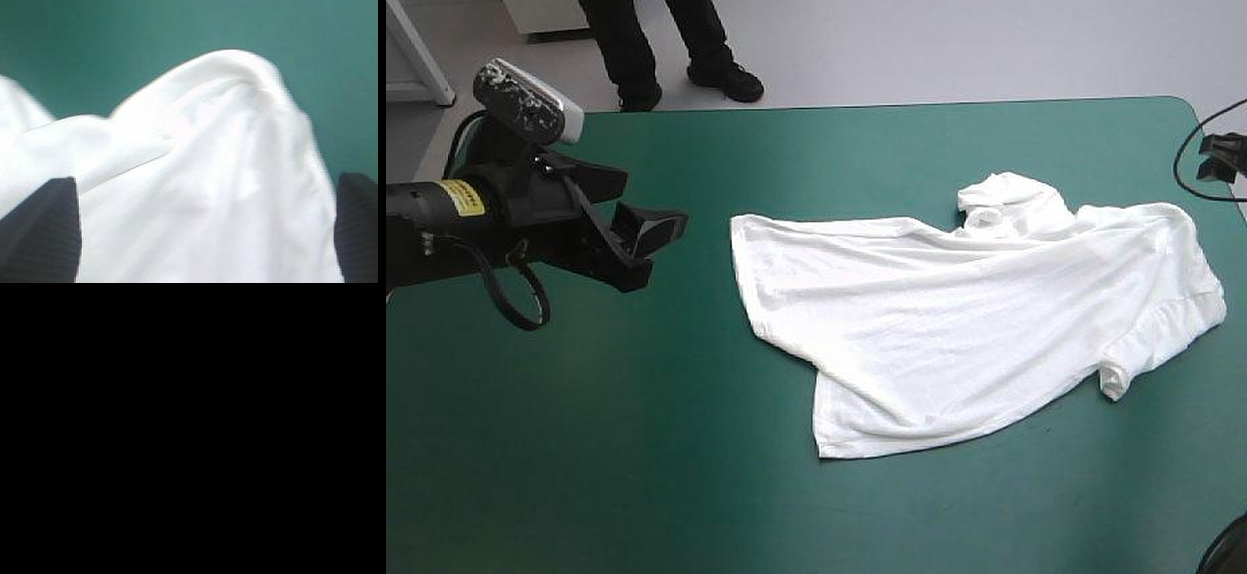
What distance is there between the point at [190, 130] and the shirt @ [217, 165]?
about 1.0 inches
What distance is there between the point at [115, 195] and the point at [189, 180]?
about 1.8 inches
What distance is there between the point at [139, 60] and the point at [46, 153]?
about 3.2 inches
What distance is there between the point at [232, 181] and the point at [108, 85]?
about 3.7 inches
